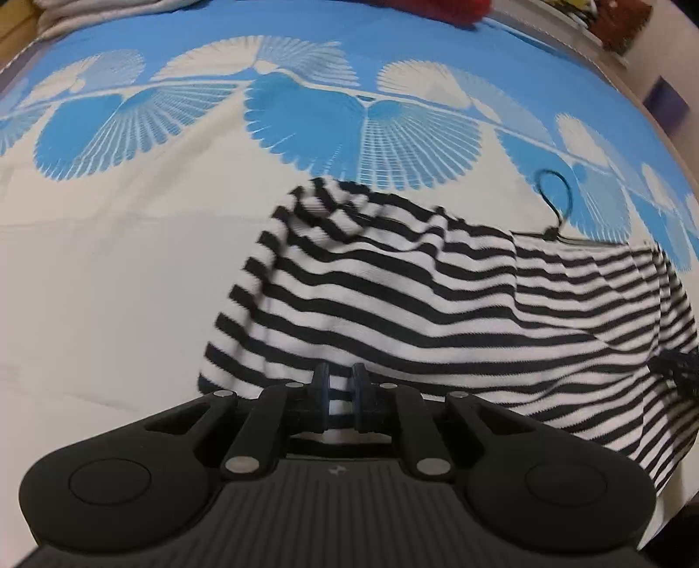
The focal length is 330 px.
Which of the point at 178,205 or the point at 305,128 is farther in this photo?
the point at 305,128

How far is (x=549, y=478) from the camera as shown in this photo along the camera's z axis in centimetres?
4.9

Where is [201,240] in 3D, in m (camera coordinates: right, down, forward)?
(-0.099, -0.036, 0.215)

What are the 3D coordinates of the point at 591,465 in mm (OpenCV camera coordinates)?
(55, 38, 48)

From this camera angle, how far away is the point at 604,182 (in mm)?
356

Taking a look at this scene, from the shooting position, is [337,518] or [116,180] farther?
[116,180]

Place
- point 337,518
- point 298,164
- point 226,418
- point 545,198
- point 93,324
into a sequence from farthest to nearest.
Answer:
point 545,198
point 298,164
point 93,324
point 226,418
point 337,518

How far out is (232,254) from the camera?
21.4cm

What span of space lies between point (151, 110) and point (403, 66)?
1.093ft

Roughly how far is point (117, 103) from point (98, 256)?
0.224 m

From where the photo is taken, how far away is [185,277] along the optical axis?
0.202 metres

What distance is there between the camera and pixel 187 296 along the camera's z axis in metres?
0.197

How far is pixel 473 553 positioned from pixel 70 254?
29.3 cm

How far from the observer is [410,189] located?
264mm

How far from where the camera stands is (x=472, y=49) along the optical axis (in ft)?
1.546

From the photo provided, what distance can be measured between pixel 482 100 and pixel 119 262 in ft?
1.547

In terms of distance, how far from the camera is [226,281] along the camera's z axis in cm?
20.5
